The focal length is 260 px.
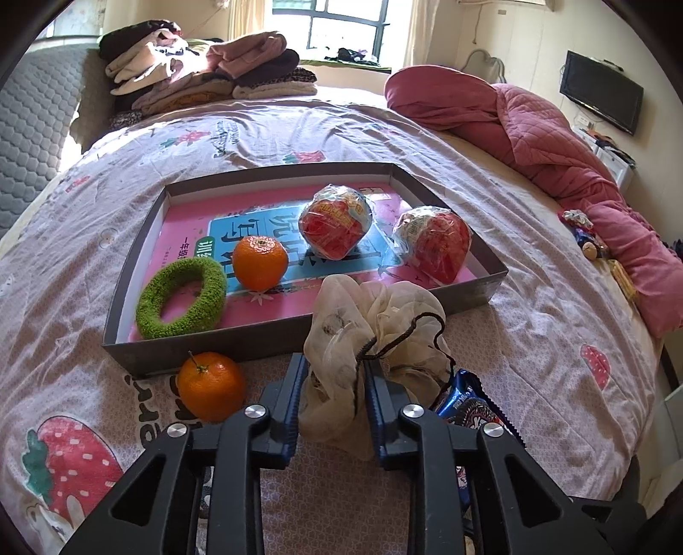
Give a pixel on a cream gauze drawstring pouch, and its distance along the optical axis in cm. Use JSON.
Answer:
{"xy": [376, 333], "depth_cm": 11.5}

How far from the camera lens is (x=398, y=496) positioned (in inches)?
4.08

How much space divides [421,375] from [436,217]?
0.401 ft

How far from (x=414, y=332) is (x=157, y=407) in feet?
0.51

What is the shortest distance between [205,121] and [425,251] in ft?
2.19

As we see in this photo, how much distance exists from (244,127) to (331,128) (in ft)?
0.64

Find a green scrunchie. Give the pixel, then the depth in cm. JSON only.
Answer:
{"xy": [182, 299], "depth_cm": 17.2}

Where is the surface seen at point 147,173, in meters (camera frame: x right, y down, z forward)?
(-0.312, -0.195, 0.317)

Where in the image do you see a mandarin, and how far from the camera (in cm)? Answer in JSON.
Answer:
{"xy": [261, 263], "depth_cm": 17.1}

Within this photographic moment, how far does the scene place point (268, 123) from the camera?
500mm

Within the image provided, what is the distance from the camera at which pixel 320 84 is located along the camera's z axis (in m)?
2.10

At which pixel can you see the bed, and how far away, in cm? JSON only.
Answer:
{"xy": [534, 342], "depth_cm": 17.9}

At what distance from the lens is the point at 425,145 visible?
509mm

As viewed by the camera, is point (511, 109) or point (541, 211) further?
point (511, 109)

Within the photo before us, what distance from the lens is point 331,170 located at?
31.2 cm

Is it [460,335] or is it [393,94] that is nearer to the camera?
[460,335]

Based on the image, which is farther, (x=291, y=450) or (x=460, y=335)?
(x=460, y=335)

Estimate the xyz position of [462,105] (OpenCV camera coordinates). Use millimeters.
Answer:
(395, -592, 608)

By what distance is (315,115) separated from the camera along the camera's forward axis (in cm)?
56.1

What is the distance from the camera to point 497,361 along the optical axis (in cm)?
16.6

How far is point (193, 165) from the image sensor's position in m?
0.34
